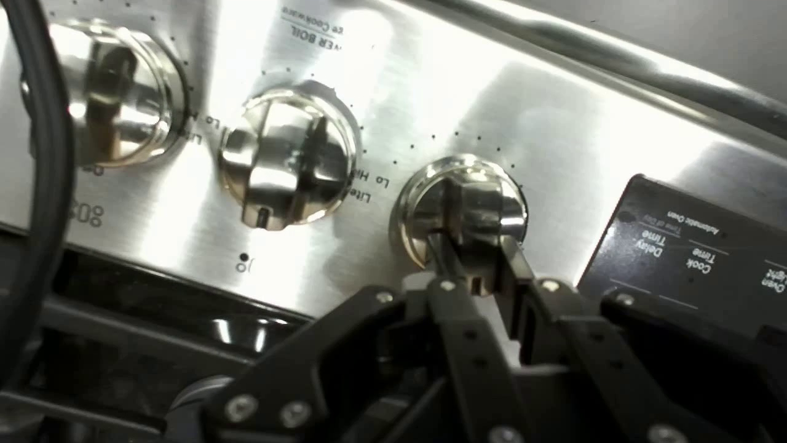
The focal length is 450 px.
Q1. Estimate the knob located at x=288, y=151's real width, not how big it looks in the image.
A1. 2.1 inches

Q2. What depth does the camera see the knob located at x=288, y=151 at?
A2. 6.0 inches

